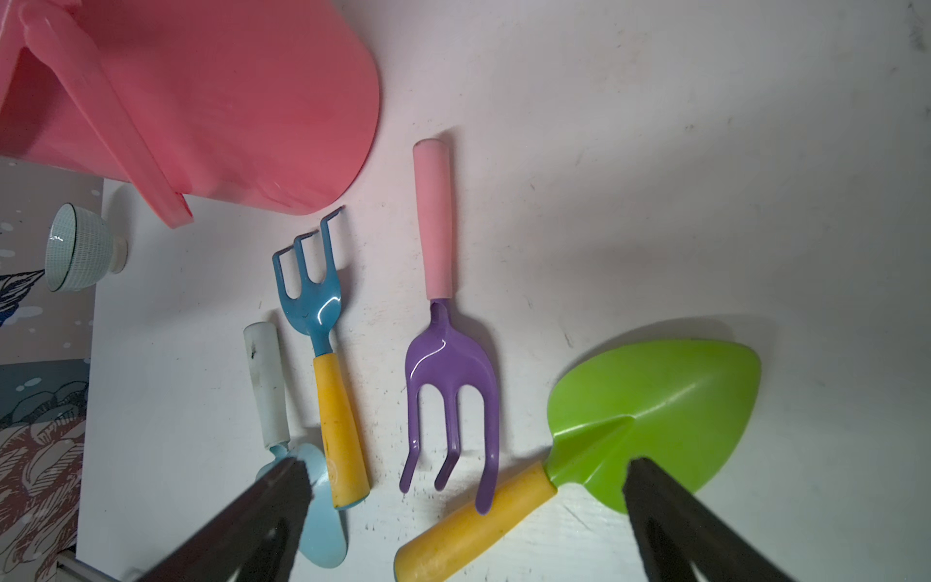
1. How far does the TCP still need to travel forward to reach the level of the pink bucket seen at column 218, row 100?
Roughly 12.9 centimetres.
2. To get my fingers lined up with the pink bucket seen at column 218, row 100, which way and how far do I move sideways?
13.1 centimetres to the left or so.
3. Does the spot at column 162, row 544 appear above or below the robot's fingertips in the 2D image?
In the 2D image, the spot at column 162, row 544 is below the robot's fingertips.
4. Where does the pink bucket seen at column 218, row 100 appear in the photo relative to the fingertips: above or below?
The pink bucket seen at column 218, row 100 appears above the fingertips in the photo.
